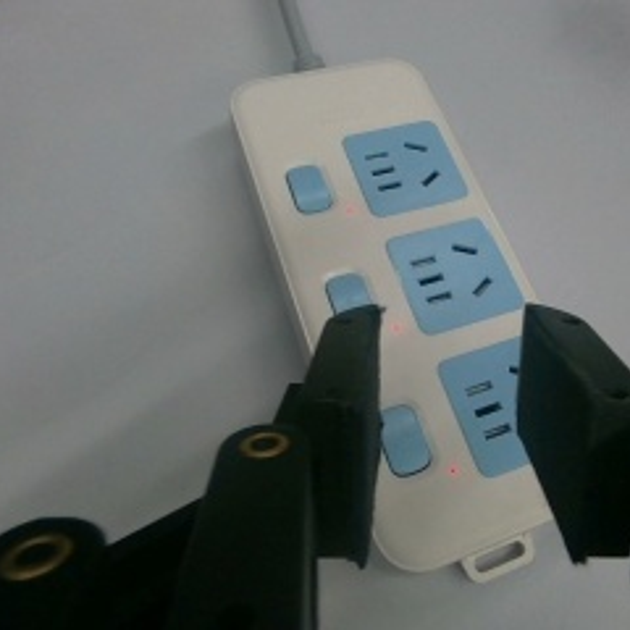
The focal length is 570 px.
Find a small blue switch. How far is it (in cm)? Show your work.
Position in the image: (405, 439)
Endpoints: (392, 407), (414, 474)
Apparent span = √((414 - 392)² + (474 - 407)²) = 71 px
True span ≈ 1.8 cm
Depth = focal length × true span / apparent span = 570 × 1.8 / 71 = 14.5 cm
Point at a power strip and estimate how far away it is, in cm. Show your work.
Position in the image: (384, 234)
Endpoints: (334, 69), (501, 572)
Apparent span = √((501 - 334)² + (572 - 69)²) = 530 px
True span ≈ 17.5 cm
Depth = focal length × true span / apparent span = 570 × 17.5 / 530 = 18.8 cm
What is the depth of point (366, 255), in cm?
17.2
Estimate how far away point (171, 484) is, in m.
0.17
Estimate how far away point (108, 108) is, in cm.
21.9
